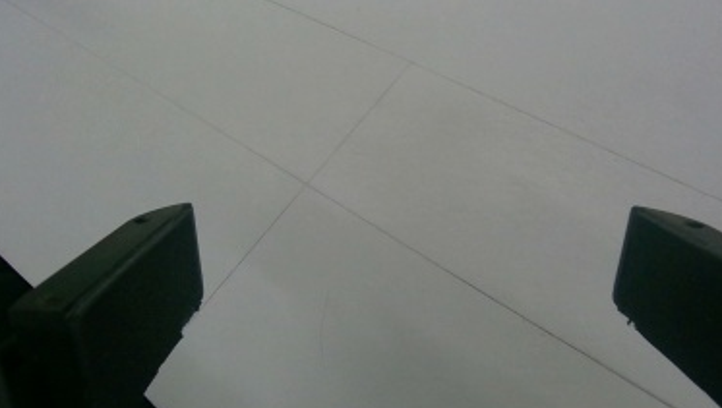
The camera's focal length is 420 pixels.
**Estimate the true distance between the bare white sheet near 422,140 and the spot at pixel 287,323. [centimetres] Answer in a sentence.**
The Euclidean distance from the bare white sheet near 422,140 to the spot at pixel 287,323 measures 10.7 centimeters.

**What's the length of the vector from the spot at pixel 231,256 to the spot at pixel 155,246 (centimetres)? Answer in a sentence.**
Measured point to point, the spot at pixel 231,256 and the spot at pixel 155,246 are 11.9 centimeters apart.

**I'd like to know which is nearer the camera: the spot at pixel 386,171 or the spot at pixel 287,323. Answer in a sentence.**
Between the spot at pixel 386,171 and the spot at pixel 287,323, the one closer to the camera is the spot at pixel 287,323.

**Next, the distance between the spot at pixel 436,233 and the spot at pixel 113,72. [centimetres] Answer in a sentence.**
The distance from the spot at pixel 436,233 to the spot at pixel 113,72 is 21.3 centimeters.

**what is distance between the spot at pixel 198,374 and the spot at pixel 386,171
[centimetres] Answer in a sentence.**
Going straight from the spot at pixel 198,374 to the spot at pixel 386,171 covers 11.9 centimeters.

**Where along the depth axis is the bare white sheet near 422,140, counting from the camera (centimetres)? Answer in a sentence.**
From the look of it, the bare white sheet near 422,140 is 20.9 centimeters from the camera.

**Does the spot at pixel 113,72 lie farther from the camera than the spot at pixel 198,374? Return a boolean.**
true

